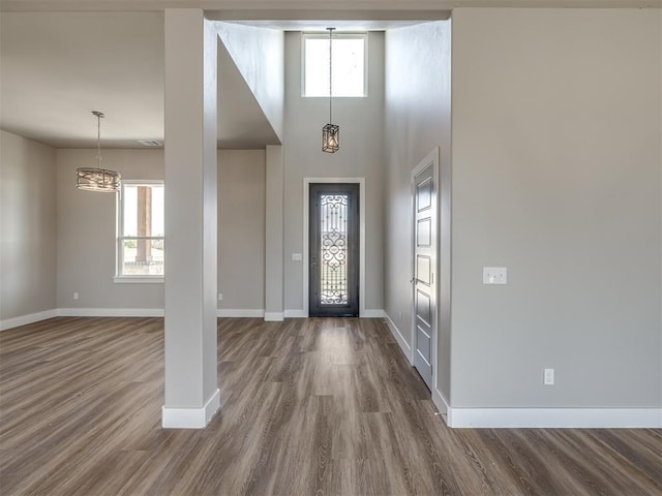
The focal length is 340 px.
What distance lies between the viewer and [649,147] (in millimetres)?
2480

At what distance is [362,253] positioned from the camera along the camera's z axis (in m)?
6.23

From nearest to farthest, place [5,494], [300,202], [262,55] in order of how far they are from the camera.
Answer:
[5,494] → [262,55] → [300,202]

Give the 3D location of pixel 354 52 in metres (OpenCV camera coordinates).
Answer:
(0.44, -3.71, 6.46)

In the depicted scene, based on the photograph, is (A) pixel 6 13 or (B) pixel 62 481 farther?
(A) pixel 6 13

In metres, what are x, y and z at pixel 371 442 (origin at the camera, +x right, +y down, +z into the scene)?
(0.27, 1.31, 2.29)

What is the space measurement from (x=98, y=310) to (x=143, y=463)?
515 centimetres

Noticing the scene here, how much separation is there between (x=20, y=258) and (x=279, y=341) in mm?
4523

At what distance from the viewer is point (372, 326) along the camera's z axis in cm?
569

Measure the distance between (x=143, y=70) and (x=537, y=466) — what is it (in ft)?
15.0

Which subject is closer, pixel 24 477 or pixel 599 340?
pixel 24 477

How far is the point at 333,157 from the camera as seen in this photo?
6.29m

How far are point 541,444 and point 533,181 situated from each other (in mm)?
1814

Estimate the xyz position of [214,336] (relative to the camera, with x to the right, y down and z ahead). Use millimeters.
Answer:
(-932, 708, 2736)

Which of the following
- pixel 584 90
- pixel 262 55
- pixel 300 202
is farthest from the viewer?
pixel 300 202

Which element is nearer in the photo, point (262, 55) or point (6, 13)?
point (6, 13)

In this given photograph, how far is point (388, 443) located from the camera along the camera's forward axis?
2.28 m

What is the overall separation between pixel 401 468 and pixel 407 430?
43cm

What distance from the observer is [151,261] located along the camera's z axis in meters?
6.28

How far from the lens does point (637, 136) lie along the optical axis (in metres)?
2.48

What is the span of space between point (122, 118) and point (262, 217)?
252 cm

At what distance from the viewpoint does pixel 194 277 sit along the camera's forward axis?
8.02ft

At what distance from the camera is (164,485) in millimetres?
1888
